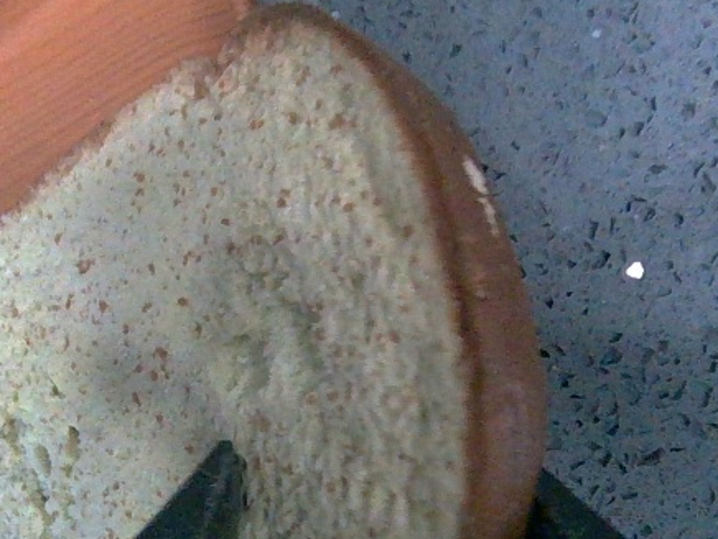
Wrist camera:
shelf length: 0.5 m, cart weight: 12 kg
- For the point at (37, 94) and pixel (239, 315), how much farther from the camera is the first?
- 8.2 centimeters
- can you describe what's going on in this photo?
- it's a close-up of a slice of bread with brown flecks and a darker crust, sitting over a grey speckled surface. there's something orange with a wood-like grain in the top left corner. dark gripper tips poke in at the bottom edge.
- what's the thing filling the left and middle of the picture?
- it looks like a slice of bread with a brown crust.
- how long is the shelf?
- the shelf is 0.5 m long.
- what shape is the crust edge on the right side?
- a rounded curve
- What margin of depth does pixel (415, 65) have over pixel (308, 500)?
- 4.5 centimeters
